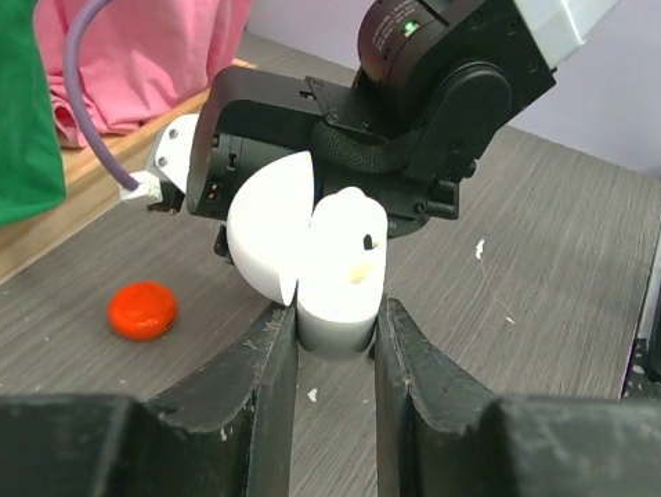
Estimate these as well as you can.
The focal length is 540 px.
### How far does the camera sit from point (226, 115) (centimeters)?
22.8 cm

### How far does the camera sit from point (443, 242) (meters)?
0.525 m

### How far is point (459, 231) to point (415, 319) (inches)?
5.3 in

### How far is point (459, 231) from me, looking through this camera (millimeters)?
541 mm

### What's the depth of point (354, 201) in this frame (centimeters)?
15.2 cm

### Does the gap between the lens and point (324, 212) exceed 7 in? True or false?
false

